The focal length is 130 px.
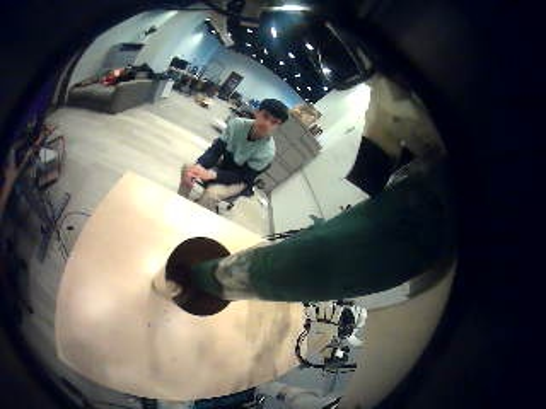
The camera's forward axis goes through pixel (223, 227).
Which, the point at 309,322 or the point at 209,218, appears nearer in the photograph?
the point at 309,322

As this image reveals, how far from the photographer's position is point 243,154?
32.88 inches

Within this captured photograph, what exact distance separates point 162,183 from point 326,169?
2.21 m

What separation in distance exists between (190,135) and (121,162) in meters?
1.45

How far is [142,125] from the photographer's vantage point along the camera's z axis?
1452mm

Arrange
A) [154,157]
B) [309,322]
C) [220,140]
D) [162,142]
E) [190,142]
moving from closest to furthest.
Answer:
[309,322]
[220,140]
[154,157]
[162,142]
[190,142]

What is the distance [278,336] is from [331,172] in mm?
1963

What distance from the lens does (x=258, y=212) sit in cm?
209.7

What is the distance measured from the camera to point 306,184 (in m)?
1.72

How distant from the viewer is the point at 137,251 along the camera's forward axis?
12.99 inches

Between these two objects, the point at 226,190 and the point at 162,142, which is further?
the point at 162,142

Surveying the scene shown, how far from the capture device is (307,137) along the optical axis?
145.4cm

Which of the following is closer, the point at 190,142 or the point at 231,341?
the point at 231,341

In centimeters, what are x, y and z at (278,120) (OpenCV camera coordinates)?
(29.6, -59.6, 54.2)

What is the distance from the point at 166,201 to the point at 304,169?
2264 mm

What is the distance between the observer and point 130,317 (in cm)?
24.1

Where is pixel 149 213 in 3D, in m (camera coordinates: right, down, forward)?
(-0.262, -0.045, 0.396)

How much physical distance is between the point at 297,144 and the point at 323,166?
1.712ft

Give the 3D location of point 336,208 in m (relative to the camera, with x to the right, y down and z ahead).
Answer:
(1.284, -0.210, 1.168)

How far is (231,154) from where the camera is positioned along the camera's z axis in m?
0.90

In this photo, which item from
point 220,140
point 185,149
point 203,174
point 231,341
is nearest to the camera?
point 231,341

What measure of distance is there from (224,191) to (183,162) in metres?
1.15

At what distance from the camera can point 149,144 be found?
1.41 metres
